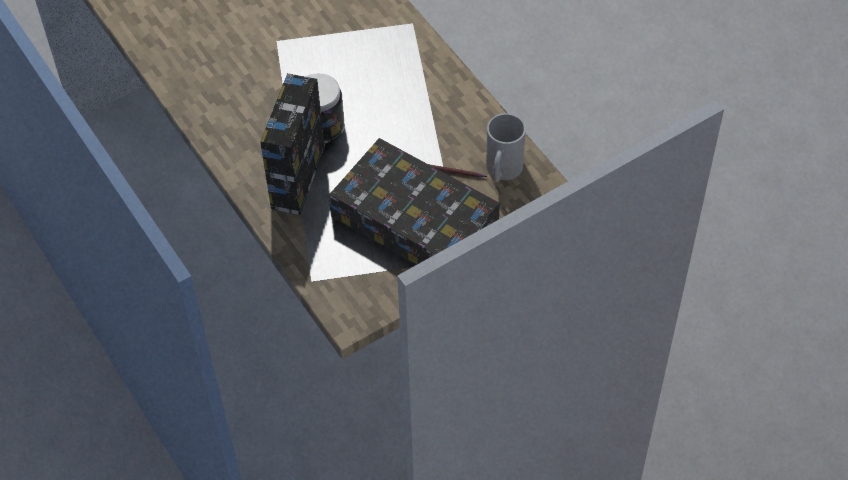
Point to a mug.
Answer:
(505,146)

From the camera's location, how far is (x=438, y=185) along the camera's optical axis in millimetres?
2792

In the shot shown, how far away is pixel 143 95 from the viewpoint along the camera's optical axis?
13.037 ft

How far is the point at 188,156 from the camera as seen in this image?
386.4cm

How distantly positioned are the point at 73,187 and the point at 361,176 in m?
0.494

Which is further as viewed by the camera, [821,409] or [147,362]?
[821,409]

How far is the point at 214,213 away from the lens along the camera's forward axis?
3.768 metres

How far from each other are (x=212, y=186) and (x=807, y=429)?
58.19 inches

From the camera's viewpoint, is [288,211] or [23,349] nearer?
[288,211]

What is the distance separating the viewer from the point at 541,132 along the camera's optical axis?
12.766ft

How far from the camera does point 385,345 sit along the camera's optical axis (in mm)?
3559

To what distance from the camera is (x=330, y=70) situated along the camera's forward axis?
3.033 meters

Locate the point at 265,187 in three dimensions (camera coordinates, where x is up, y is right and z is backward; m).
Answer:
(0.094, -0.285, -2.881)

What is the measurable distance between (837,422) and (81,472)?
1.616m

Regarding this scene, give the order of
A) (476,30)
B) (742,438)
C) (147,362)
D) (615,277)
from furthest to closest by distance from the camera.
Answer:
(476,30)
(742,438)
(147,362)
(615,277)

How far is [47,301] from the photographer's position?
11.931 feet

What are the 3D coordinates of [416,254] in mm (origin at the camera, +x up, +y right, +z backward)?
(-25, -13, -2751)

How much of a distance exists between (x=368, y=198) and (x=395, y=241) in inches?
3.53
